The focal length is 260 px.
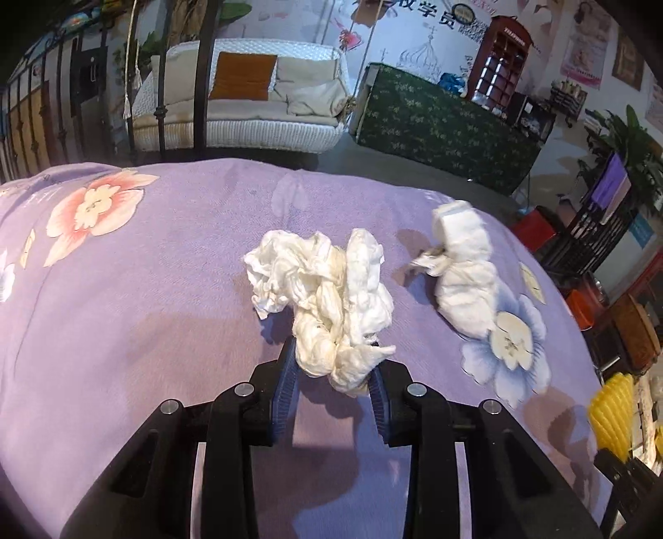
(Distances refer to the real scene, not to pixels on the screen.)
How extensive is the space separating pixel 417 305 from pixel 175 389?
194 mm

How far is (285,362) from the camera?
91 mm

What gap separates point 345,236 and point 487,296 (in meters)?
0.143

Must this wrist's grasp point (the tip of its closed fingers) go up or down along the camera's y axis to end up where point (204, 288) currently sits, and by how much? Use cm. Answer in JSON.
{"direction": "up", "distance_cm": 2.8}

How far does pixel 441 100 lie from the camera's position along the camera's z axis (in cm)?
156.1

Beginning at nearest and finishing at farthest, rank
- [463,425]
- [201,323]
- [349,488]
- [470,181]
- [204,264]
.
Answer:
[463,425] < [349,488] < [201,323] < [204,264] < [470,181]

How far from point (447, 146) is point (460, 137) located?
0.166m

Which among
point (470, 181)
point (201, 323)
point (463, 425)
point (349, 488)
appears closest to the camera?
point (463, 425)

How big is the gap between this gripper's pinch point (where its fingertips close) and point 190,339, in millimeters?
94

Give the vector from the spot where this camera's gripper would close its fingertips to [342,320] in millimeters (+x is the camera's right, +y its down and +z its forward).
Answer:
(4, -19, -31)

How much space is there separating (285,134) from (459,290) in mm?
1107

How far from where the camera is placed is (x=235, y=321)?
16.3 centimetres

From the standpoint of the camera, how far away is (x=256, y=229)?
212 mm

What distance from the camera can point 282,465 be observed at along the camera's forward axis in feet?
0.378

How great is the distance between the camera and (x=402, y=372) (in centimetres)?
8.7

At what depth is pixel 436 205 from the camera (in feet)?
0.960

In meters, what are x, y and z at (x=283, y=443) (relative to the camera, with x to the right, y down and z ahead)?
(-0.029, 0.095, 0.124)

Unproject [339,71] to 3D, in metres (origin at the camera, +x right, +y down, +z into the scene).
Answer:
(0.033, -1.178, 1.094)

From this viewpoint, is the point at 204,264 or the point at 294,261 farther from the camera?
the point at 204,264

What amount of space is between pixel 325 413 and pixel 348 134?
2.354 metres

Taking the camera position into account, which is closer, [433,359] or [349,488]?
[349,488]

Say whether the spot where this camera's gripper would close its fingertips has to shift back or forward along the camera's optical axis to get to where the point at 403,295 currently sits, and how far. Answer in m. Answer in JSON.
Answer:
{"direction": "forward", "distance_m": 0.079}

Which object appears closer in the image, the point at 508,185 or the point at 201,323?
the point at 201,323

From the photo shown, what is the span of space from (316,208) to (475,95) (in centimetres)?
271.3

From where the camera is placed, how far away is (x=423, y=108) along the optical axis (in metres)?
1.627

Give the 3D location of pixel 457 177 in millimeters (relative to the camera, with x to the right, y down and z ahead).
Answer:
(1143, -943, 2020)

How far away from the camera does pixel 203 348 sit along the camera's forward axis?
14.5 centimetres
